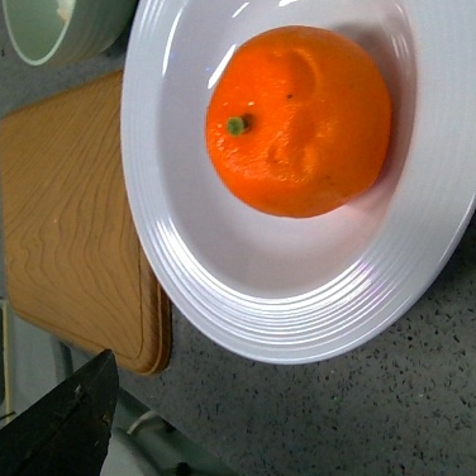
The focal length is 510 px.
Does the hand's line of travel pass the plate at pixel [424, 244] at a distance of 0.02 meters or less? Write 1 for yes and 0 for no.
0
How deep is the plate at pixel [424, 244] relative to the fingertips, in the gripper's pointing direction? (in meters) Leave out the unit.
0.071
